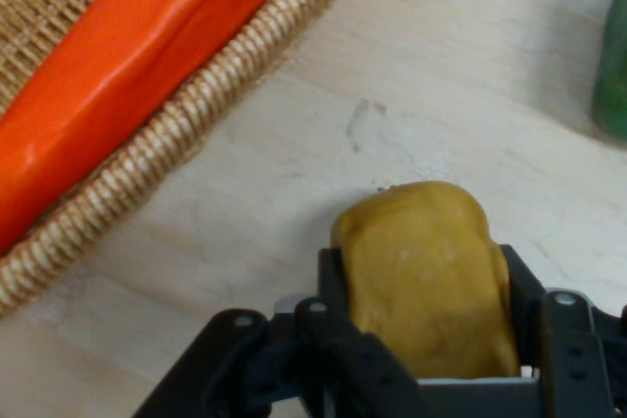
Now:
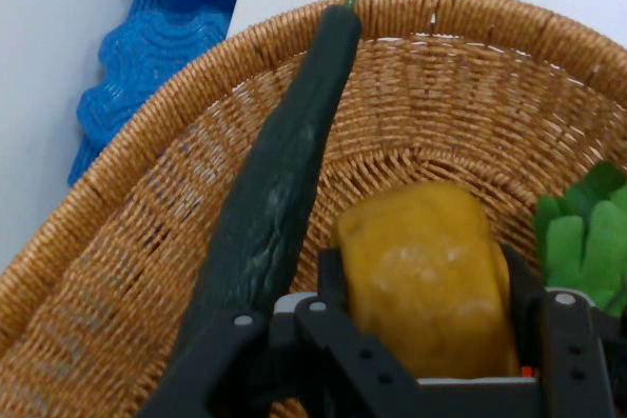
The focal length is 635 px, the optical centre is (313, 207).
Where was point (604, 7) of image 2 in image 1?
out of view
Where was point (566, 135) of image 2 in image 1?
out of view
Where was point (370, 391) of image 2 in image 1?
on the gripper
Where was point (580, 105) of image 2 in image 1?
out of view
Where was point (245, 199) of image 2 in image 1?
out of view
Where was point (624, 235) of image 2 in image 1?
out of view
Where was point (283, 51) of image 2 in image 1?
out of view
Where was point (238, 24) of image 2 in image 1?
out of view
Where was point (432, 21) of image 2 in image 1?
out of view
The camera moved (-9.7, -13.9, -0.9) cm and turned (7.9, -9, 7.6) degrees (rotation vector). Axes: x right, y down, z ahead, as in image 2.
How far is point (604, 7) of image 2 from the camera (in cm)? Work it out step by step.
Same point in image 1: out of view, so can't triangulate
Estimated depth ≈ 35.5 cm
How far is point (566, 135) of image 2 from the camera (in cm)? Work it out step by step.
Same point in image 1: out of view, so can't triangulate
Estimated depth ≈ 29.2 cm
